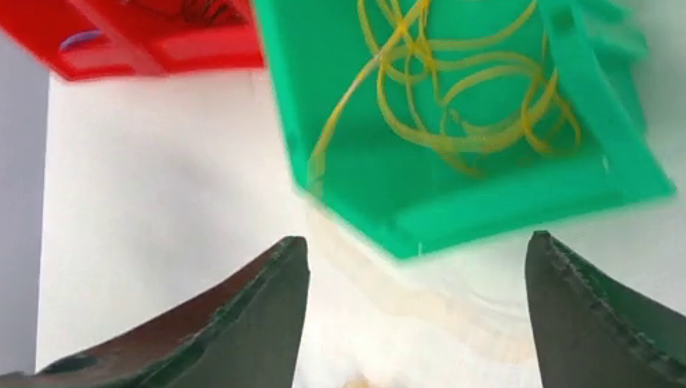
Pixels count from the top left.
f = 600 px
Question: Camera-to-spot at (112, 322) range? Measure in centimeters. Answer in JSON.
Answer: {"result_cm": 50.0}

Question: Camera-to-spot at (242, 90) range? Measure in centimeters. Answer in JSON.
Answer: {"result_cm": 36.6}

Question: Camera-to-spot at (620, 287) range? Measure in centimeters. Answer in JSON.
Answer: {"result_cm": 9.9}

